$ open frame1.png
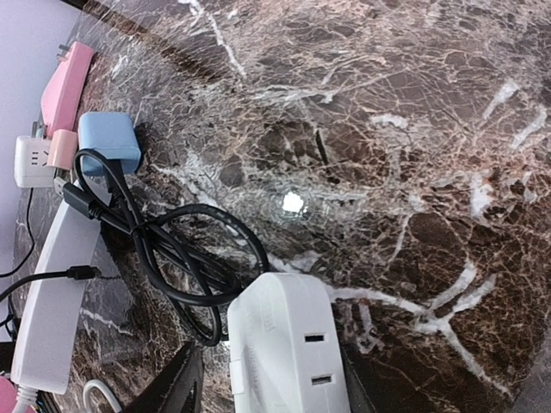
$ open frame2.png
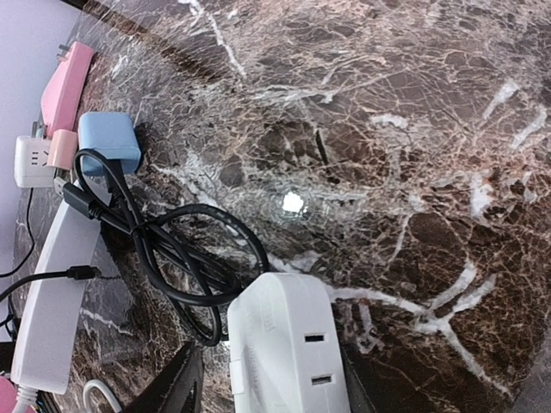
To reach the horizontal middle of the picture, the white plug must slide right.
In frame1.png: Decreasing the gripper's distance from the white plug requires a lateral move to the left.
